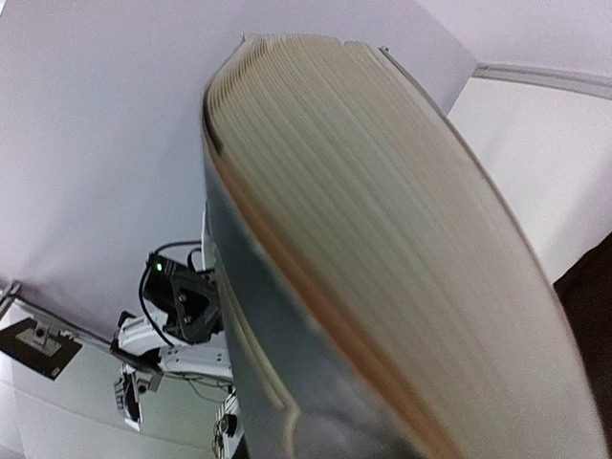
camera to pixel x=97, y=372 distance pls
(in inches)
46.4 inches
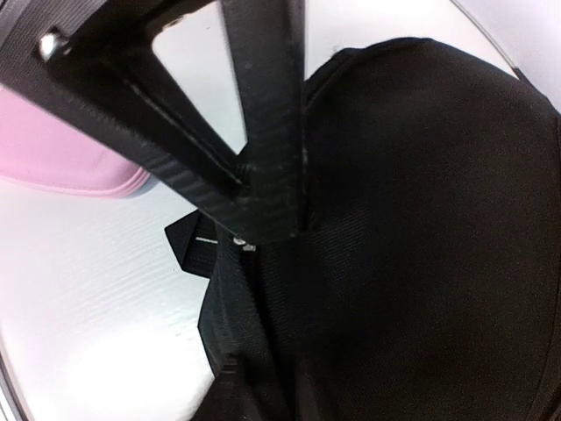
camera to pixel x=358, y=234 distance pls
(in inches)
4.6 inches
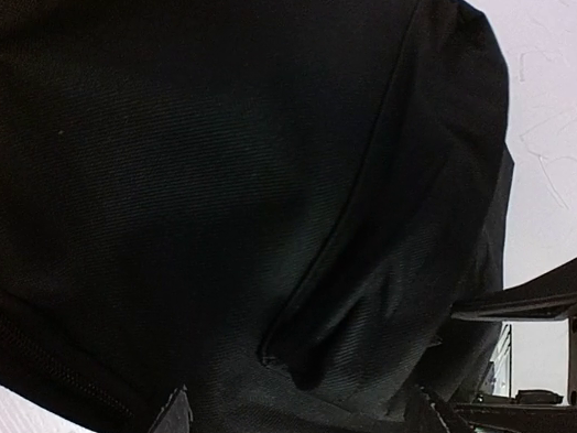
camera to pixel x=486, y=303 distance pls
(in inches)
5.9 inches
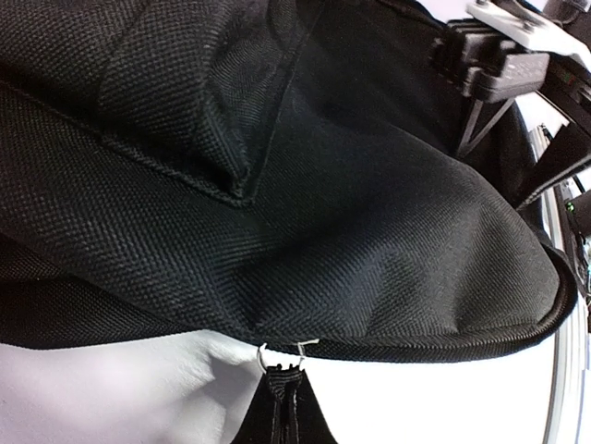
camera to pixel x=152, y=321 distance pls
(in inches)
3.4 inches
